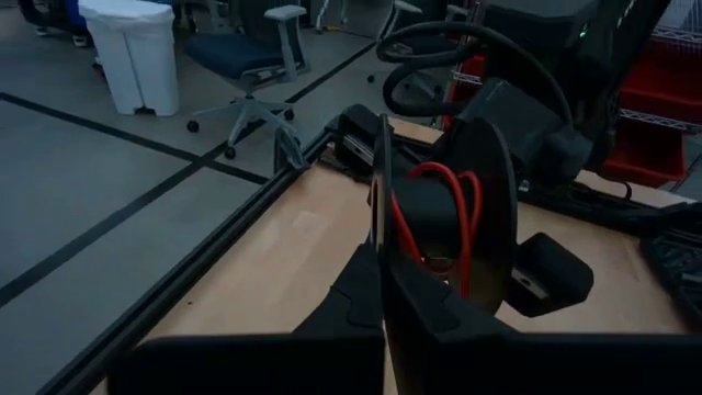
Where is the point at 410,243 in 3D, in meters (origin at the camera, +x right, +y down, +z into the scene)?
(0.018, 0.013, 0.113)

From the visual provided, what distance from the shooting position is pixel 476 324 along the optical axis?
61mm

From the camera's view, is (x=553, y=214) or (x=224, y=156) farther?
(x=224, y=156)

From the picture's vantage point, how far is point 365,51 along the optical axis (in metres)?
4.01

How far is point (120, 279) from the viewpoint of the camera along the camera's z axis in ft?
4.08

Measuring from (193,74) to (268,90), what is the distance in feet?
2.12

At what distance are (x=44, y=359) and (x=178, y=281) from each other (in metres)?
1.05

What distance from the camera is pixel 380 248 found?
0.327 ft

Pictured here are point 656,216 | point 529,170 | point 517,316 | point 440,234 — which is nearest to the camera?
point 440,234

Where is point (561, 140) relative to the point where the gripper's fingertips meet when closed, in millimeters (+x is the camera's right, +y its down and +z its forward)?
(99, -50, 75)

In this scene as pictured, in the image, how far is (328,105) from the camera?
266.3 centimetres

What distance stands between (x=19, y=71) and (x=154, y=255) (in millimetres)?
2252

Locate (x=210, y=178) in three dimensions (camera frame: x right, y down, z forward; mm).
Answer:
(-720, -112, 1781)

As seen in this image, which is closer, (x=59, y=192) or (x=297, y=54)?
(x=59, y=192)

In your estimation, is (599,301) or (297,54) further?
(297,54)

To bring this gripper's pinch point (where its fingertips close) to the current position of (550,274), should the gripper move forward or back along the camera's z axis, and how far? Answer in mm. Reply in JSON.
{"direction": "forward", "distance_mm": 93}

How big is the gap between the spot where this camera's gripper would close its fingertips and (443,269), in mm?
36

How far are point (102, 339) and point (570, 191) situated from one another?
0.62 m

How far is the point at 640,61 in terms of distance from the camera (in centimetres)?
158.2

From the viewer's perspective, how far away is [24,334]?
1.05 m

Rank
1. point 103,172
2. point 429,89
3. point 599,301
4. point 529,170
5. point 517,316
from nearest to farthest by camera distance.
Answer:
point 529,170, point 517,316, point 599,301, point 103,172, point 429,89

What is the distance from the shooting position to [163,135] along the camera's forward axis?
206.0cm

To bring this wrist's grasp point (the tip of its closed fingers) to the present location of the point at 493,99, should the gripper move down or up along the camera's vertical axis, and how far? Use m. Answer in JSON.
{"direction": "up", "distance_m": 0.073}

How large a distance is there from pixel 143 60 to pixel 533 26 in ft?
7.74

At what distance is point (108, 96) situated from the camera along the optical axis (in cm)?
236.1

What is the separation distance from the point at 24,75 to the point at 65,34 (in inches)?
40.15

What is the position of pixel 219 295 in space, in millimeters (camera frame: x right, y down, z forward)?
(-131, 94, 349)
